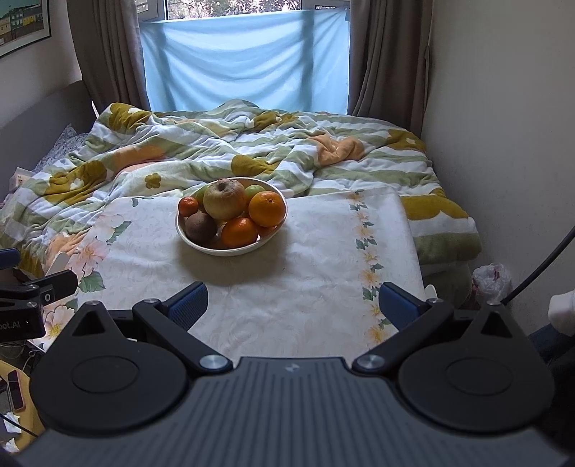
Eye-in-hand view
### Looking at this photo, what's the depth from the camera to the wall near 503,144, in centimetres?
63.8

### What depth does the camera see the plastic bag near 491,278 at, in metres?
0.645

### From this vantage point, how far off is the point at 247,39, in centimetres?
126.8

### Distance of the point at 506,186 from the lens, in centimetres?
64.6

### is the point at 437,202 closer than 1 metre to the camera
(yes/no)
yes

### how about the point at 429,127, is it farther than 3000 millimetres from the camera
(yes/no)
no

